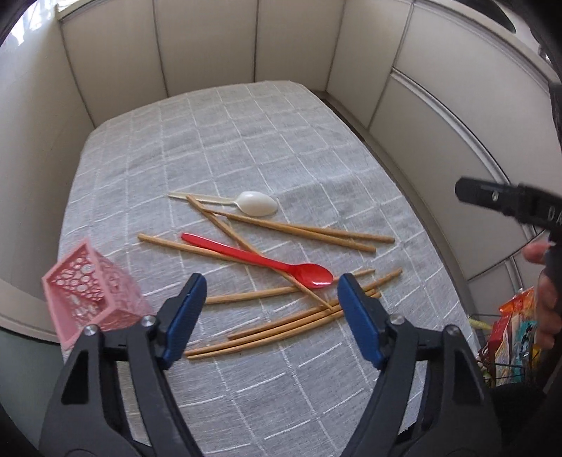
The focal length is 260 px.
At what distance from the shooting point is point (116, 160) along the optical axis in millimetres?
325

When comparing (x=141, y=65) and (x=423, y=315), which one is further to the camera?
(x=141, y=65)

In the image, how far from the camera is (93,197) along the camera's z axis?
0.278 meters

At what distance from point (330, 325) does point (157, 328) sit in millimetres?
207

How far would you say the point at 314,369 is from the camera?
192 mm

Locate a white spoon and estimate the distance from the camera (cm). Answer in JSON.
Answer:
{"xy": [254, 203], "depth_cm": 28.3}

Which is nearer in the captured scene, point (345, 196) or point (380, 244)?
point (380, 244)

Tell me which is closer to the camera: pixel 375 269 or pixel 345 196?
pixel 375 269

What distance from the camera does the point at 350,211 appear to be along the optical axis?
0.980ft

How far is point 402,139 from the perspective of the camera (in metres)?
0.664

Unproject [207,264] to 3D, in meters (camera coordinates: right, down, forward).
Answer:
(-0.073, 0.050, 0.244)

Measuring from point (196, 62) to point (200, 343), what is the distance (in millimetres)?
924

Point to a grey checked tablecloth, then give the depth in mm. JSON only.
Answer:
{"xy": [245, 140], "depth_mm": 364}

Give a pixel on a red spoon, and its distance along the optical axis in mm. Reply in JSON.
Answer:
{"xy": [260, 260], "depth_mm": 241}

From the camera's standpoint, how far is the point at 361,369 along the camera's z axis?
0.628 ft

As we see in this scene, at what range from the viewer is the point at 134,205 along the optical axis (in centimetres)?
27.9

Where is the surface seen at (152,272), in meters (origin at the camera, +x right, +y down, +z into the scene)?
(-0.142, 0.061, 0.231)

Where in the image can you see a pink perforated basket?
(87, 295)

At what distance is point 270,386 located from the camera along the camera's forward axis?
0.180 metres

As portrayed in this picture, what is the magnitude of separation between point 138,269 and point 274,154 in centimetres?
26.7

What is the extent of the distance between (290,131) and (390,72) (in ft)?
1.917
